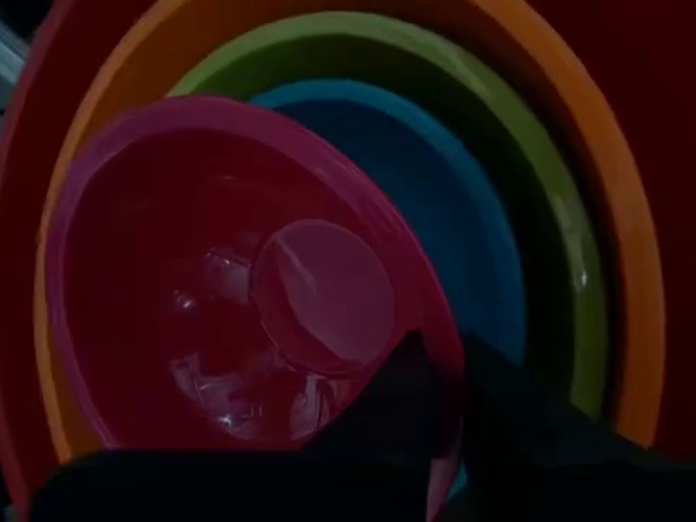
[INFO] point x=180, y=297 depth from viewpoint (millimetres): 154
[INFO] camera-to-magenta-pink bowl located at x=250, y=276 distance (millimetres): 150
